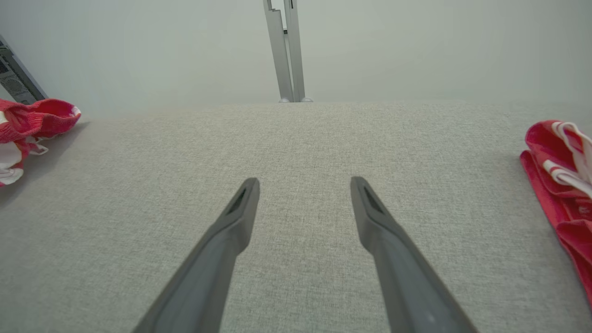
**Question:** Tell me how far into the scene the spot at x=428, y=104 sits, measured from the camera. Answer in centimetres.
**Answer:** I'd say 32.4 centimetres.

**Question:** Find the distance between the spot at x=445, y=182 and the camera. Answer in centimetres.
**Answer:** Somewhere near 20.2 centimetres.

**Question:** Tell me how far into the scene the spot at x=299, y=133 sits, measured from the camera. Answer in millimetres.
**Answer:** Maybe 290 millimetres.

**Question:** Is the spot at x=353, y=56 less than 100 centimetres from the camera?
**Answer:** Yep

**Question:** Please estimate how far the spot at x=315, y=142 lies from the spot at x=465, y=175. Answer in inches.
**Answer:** I'd say 6.0 inches.

